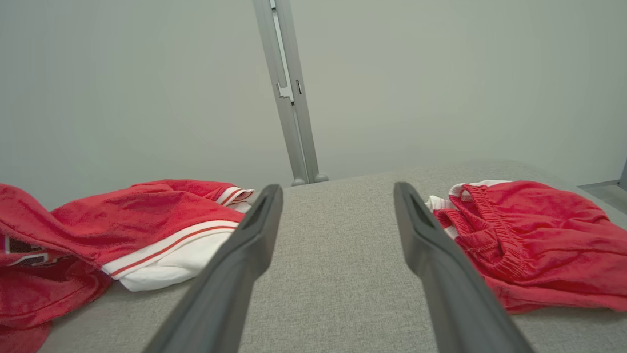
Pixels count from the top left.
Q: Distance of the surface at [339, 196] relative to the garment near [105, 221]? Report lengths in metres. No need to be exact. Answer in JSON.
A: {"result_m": 0.29}
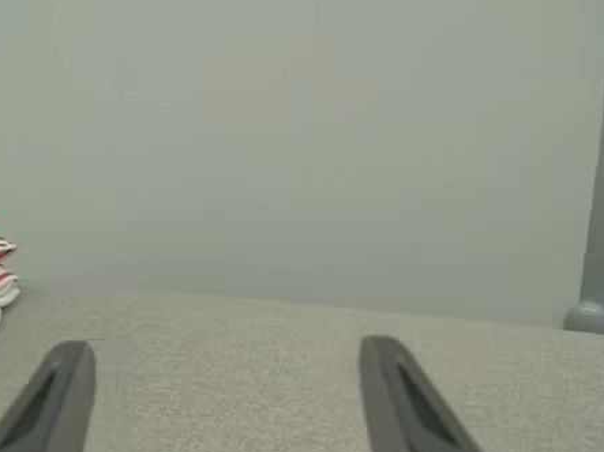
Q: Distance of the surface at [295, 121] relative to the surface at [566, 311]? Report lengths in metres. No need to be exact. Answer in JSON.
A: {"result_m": 0.34}
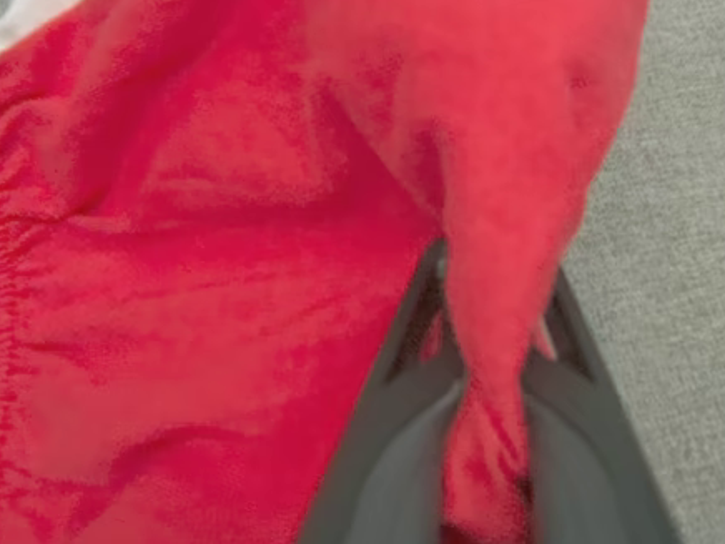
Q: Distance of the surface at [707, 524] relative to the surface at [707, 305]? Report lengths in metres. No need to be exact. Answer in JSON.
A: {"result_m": 0.05}
